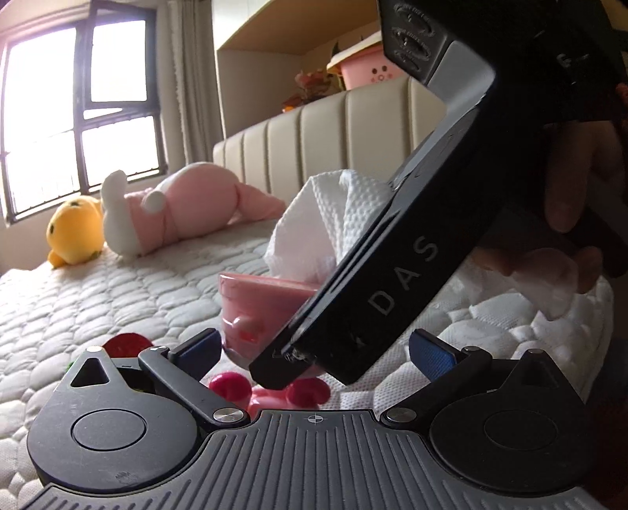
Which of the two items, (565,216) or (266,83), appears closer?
(565,216)

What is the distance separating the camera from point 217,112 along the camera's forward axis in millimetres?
1851

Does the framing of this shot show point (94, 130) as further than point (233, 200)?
Yes

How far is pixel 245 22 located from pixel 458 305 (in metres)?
1.350

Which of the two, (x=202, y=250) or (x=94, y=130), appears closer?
(x=202, y=250)

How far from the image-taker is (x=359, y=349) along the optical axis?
7.8 cm

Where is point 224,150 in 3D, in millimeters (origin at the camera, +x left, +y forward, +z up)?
(398, 1203, 479)

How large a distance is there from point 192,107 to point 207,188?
1.496m

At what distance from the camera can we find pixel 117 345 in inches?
6.18

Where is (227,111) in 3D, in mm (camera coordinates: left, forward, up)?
(436, 1296, 736)

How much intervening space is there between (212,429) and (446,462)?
50 mm

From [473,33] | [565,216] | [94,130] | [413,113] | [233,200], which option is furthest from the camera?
[94,130]

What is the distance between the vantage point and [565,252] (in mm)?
95

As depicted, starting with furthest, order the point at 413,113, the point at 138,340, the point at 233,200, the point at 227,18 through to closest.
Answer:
the point at 227,18 → the point at 233,200 → the point at 413,113 → the point at 138,340

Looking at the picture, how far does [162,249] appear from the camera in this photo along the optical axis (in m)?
0.677

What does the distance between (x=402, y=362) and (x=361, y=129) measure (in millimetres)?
563

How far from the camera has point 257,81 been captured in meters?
1.334

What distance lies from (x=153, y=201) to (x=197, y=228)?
0.505ft

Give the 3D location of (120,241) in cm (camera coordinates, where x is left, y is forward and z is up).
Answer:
(47.0, 60.2, 4.2)

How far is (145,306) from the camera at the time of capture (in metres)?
0.370

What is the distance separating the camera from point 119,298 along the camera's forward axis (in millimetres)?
411

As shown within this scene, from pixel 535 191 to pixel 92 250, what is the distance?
3.300 ft

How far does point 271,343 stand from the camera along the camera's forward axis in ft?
0.355
